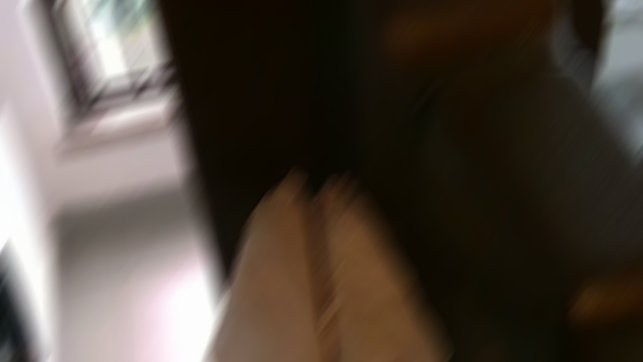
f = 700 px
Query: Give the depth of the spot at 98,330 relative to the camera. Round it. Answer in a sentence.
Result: That's 149 centimetres.
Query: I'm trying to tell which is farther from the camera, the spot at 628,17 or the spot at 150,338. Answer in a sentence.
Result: It would be the spot at 628,17.
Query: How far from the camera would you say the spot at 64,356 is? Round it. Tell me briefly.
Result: Roughly 144 centimetres.
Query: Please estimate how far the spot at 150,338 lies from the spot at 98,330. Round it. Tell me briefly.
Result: Best guess: 13 centimetres.
